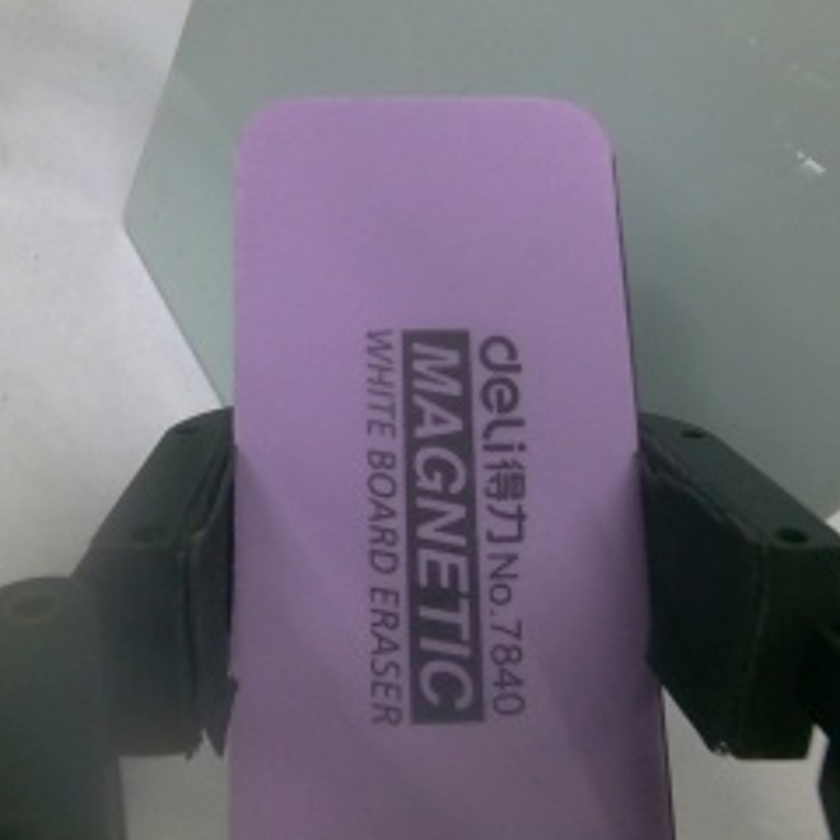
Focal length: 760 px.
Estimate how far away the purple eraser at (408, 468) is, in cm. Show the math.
Real size ~ 4.6 cm
Opposite edges: (239, 468), (635, 468)
Size in pixels = 635 - 239 = 396 px
Depth = focal length * real size / size in pixels = 760 * 4.6 / 396 = 8.8 cm
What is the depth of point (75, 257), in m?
0.26
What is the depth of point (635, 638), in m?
0.09
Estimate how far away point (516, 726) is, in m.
0.08
